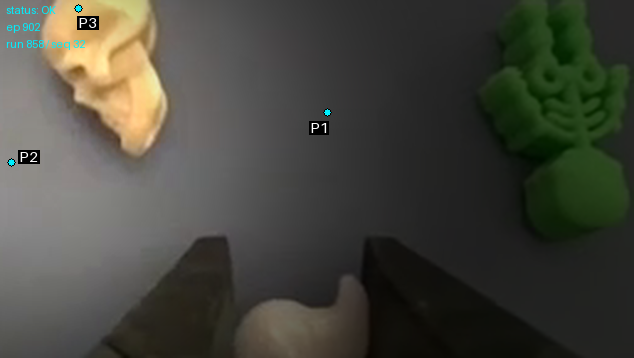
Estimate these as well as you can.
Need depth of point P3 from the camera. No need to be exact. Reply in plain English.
The camera is 10 centimetres from point P3.
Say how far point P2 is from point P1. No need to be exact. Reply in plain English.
Roughly 5 centimetres in a straight line.
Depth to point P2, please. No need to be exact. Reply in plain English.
Roughly 11 centimetres.
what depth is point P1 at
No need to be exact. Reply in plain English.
Estimated at 12 centimetres.
